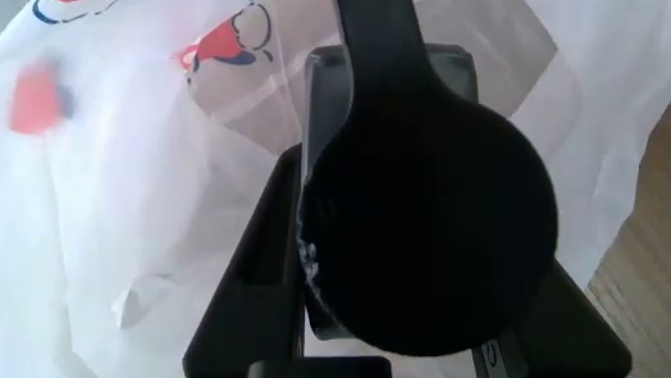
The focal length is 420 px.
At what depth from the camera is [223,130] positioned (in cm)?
21.1

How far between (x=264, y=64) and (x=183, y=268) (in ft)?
0.362

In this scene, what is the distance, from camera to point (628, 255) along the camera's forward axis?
18.2 centimetres

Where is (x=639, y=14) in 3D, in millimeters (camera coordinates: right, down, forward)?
(108, -62, 144)

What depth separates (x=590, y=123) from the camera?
0.508ft

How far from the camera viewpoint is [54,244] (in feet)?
0.500

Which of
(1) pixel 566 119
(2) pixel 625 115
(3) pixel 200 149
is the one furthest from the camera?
(3) pixel 200 149

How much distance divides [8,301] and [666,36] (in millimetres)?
233

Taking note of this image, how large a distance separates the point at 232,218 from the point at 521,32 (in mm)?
166

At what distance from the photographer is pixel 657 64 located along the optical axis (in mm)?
132

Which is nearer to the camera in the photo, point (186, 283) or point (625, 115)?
point (625, 115)

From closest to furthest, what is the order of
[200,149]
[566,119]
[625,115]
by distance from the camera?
1. [625,115]
2. [566,119]
3. [200,149]

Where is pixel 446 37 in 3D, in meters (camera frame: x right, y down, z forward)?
(0.060, -0.082, 0.222)

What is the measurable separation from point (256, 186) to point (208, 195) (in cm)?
2.4

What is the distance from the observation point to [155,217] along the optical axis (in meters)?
0.187

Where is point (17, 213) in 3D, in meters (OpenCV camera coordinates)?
(-0.108, 0.008, 0.141)

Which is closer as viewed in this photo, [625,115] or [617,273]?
[625,115]

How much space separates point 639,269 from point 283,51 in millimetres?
197

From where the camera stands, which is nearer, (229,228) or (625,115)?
(625,115)

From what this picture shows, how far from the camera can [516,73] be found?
19.8cm

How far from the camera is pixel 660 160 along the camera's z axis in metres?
0.187

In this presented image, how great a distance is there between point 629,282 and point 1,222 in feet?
0.797

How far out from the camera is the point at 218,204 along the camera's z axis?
20.3 centimetres
